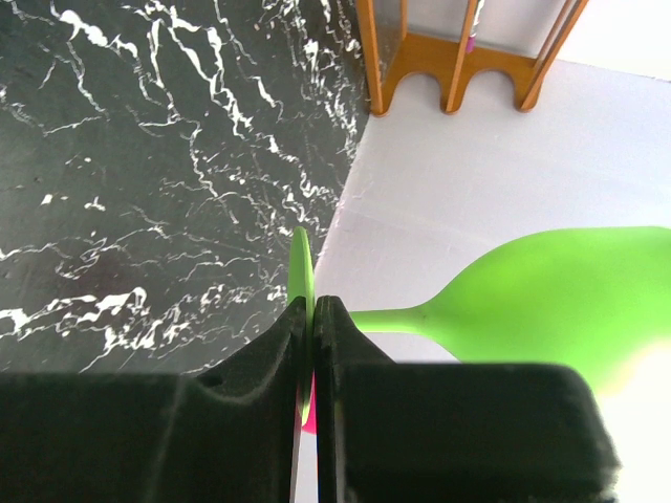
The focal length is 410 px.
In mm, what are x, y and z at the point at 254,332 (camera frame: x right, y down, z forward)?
(-123, 116, 619)

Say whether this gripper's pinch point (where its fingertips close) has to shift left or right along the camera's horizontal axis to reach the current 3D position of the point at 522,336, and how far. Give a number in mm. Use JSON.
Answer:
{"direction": "right", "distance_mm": 78}

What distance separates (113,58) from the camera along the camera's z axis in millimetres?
245

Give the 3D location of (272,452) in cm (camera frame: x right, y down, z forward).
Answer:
(-1.2, 3.6, 7.5)

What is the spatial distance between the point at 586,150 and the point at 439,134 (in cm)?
27.4

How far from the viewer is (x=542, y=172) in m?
0.79

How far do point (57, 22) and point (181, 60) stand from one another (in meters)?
0.10

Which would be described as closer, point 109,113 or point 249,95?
point 109,113

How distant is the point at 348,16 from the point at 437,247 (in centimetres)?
44.0

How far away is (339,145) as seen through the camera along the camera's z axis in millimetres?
707

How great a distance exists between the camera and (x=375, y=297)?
32.40 inches

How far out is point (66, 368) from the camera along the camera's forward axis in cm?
29.1

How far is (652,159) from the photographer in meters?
0.75

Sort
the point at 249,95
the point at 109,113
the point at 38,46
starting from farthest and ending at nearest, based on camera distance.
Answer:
the point at 249,95 > the point at 109,113 > the point at 38,46

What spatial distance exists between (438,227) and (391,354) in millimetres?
266

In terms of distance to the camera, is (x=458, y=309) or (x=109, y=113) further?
(x=109, y=113)

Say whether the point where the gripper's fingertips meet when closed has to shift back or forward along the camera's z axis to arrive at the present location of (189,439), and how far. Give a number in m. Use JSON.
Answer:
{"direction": "back", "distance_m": 0.108}

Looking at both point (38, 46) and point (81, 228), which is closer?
point (38, 46)

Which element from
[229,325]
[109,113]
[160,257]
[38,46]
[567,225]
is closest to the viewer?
[38,46]

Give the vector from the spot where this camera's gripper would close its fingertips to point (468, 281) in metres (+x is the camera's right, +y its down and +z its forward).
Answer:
(0.062, -0.006, 0.018)

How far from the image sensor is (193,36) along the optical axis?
301mm

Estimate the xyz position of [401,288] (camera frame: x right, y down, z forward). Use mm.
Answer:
(128, 66, 816)

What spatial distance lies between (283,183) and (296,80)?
0.13 metres

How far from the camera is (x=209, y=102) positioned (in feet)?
1.12

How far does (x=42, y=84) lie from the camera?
212mm

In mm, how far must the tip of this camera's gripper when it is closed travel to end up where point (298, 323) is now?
35

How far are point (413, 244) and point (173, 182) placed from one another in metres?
0.56
